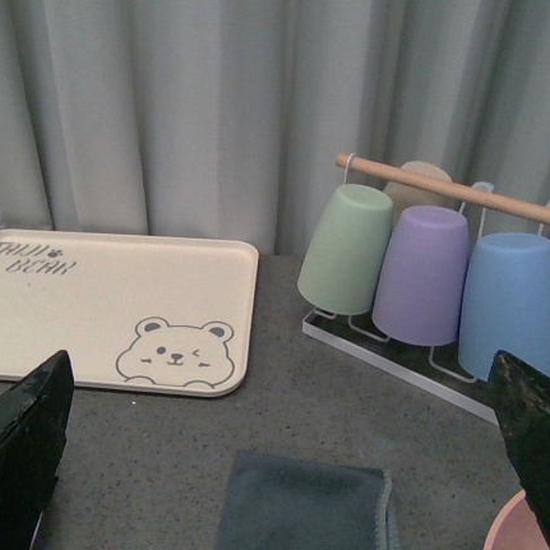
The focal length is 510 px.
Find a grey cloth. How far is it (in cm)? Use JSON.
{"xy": [292, 504], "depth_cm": 36.0}
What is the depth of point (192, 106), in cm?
60.4
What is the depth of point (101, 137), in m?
0.635
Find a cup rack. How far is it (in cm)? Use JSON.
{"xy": [354, 336], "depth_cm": 52.7}
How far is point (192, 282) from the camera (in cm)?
62.6
